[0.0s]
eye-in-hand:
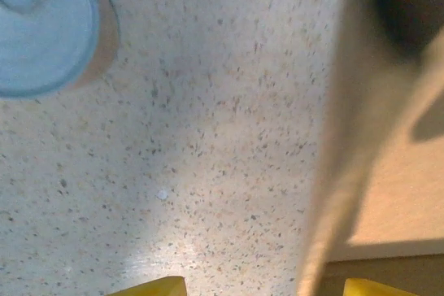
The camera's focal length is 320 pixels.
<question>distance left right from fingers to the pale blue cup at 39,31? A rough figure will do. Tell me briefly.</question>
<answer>4 in left, approximately.</answer>
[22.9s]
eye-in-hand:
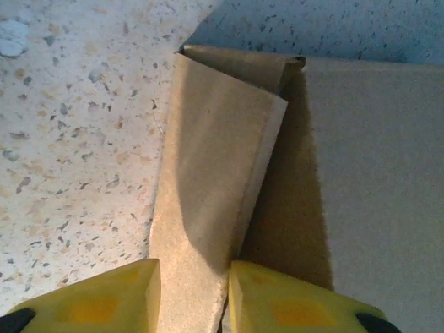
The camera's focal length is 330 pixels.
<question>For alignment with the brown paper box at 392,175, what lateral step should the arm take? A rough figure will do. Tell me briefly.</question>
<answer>Estimate: 2 in right.</answer>
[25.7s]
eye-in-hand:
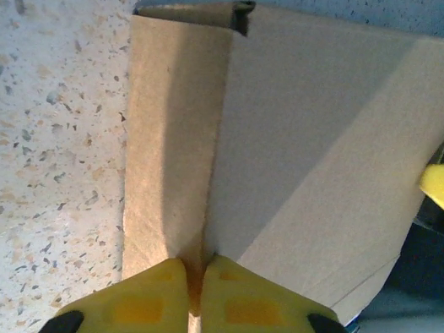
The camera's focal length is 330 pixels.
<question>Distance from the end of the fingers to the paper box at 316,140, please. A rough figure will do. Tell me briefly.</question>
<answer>Looks like 2 in.</answer>
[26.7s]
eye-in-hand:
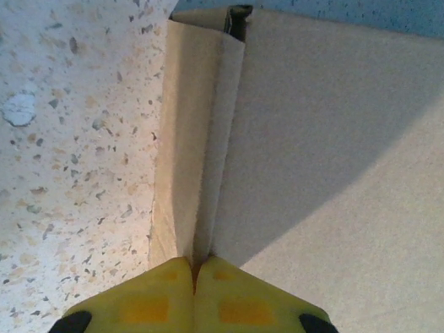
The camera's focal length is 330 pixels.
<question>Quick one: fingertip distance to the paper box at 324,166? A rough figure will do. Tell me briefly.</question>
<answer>It measures 2 in.</answer>
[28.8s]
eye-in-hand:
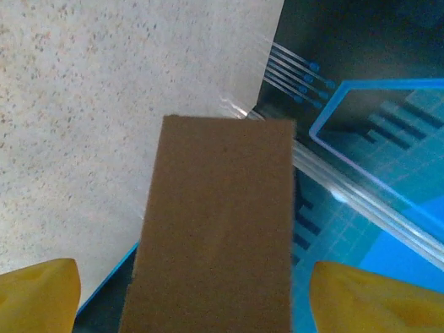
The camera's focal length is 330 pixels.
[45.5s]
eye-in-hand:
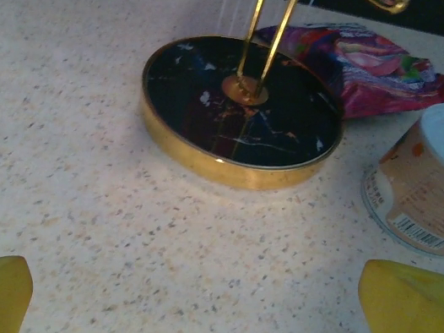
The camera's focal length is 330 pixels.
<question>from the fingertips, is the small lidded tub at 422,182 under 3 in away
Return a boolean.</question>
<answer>False</answer>
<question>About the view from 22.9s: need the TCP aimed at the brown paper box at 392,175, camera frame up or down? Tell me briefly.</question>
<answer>Nudge it up.</answer>
